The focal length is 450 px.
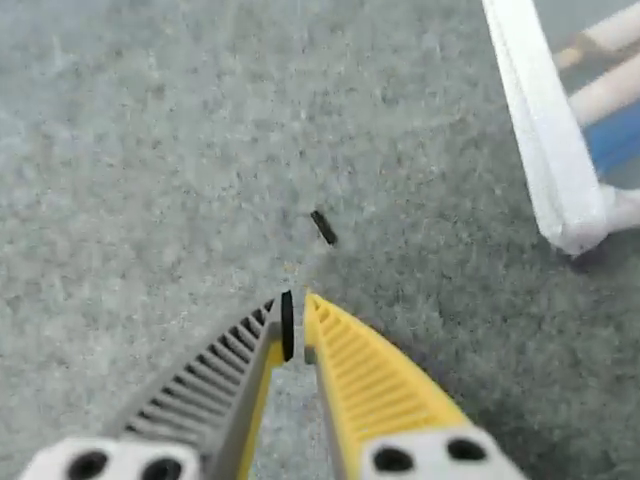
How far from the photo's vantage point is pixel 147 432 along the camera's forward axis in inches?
3.14

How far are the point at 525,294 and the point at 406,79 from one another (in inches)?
3.11

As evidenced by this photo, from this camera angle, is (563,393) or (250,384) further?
(563,393)

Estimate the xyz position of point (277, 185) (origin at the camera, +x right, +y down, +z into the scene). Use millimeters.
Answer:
(-11, -17, 156)

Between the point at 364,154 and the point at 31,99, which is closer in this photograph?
the point at 364,154

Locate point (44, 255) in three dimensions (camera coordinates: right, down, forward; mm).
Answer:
(-96, 8, 165)

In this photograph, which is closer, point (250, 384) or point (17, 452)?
point (250, 384)

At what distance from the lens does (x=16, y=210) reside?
17.0 centimetres

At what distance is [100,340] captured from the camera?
0.16 meters

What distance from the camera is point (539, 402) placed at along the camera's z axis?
0.14 metres

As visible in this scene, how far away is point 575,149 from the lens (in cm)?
11.8

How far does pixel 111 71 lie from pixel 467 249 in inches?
5.64

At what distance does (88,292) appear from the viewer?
0.16 m

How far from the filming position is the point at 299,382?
5.76 inches

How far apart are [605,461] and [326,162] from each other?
12.3 cm

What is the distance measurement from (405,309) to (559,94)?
7.5 centimetres

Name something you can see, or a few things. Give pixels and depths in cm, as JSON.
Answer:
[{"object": "small black scrap", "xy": [322, 226], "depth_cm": 15.1}]

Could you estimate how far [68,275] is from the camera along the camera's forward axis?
0.534 feet
